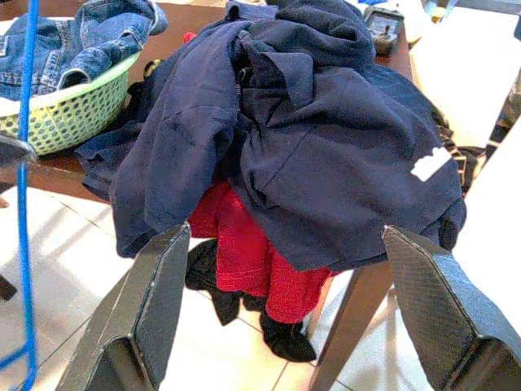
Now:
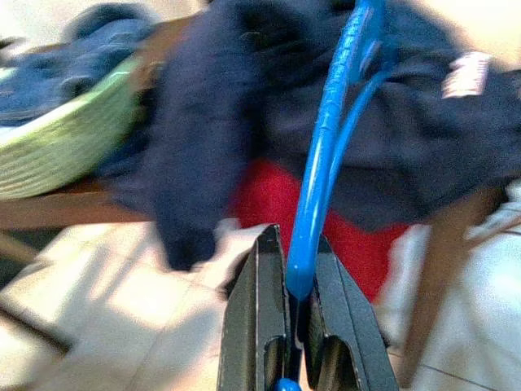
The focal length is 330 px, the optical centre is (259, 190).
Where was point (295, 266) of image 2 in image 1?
moved
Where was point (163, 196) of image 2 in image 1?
[123, 194]
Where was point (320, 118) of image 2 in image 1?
moved
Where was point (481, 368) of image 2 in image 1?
out of view
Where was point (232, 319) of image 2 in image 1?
on the gripper
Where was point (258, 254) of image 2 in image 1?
on the gripper
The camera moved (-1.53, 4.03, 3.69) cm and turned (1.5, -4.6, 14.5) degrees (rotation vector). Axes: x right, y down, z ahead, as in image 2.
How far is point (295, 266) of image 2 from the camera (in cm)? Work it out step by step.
In image 1: it moved, so can't triangulate
Depth ≈ 7.7 cm
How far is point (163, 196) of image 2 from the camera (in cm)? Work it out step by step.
In image 1: (123, 194)
Lens distortion: small
Corrected for the turn = (123, 194) rotated by (-1.5, 4.6, -14.5) degrees = (159, 232)
Parallax in y = 232 - 196 = 36 px
Pixels from centre = 232 - 190 = 42 px
Depth = (focal length * move down - pixels from centre * move ahead) / parallax = (330 * 4.03 - 42 * 3.69) / 36 = (1329.9 - 154.98) / 36 = 1174.92 / 36 = 32.6 cm
